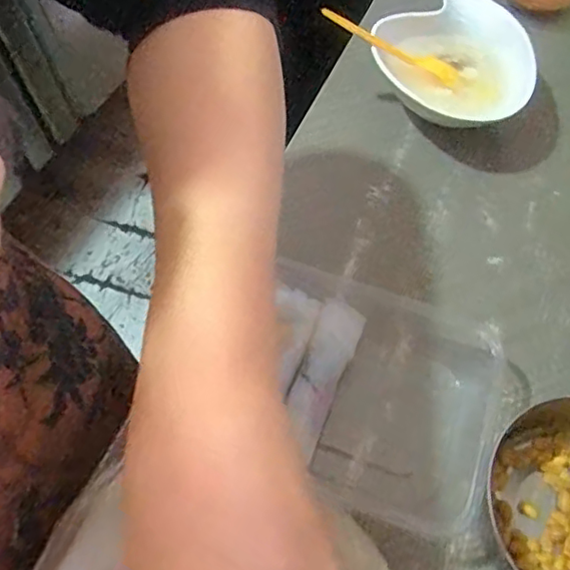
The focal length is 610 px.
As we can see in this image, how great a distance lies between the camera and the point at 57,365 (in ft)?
1.291

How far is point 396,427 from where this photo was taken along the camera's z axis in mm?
355

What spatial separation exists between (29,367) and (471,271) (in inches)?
10.84

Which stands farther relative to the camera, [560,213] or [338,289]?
[560,213]

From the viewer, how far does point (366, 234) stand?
0.416 meters

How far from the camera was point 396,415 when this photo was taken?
1.175ft

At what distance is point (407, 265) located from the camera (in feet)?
1.338

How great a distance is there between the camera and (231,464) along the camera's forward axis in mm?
199

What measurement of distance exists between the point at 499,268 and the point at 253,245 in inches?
8.91

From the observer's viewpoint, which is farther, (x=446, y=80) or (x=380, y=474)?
(x=446, y=80)

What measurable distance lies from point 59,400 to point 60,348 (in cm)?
3.4

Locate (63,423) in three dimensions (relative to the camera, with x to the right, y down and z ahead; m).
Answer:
(-0.128, 0.079, 0.385)

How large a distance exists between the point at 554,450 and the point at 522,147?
22.8 centimetres

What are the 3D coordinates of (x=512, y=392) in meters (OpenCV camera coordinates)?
(0.138, 0.064, 0.364)

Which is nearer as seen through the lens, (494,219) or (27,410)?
(27,410)

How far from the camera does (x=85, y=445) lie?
1.321ft

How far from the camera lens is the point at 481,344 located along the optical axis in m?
0.377

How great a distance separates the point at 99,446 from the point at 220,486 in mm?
246

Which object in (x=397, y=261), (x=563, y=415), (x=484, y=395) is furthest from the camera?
(x=397, y=261)

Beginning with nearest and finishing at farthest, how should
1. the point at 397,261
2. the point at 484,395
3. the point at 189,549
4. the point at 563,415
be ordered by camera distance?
the point at 189,549, the point at 563,415, the point at 484,395, the point at 397,261

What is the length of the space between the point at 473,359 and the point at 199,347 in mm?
221

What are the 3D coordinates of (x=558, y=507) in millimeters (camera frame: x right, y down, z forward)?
(146, 117, 326)

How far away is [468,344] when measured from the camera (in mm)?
376
